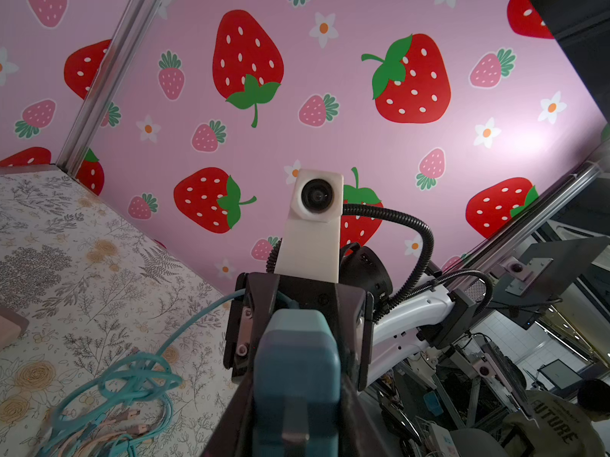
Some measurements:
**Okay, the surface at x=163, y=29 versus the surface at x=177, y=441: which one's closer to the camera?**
Should be the surface at x=177, y=441.

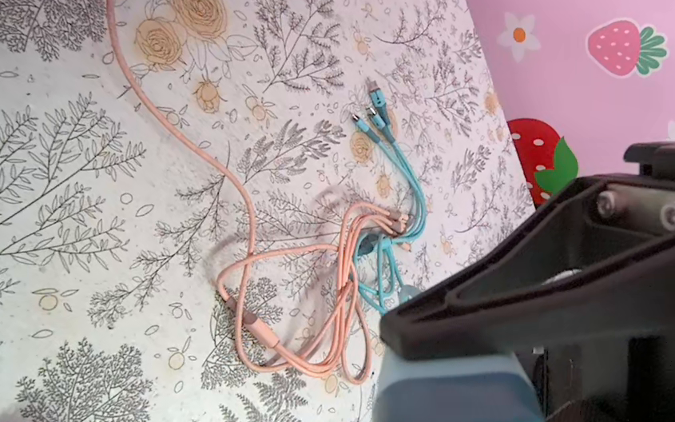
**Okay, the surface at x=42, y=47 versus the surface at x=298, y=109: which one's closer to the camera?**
Should be the surface at x=42, y=47.

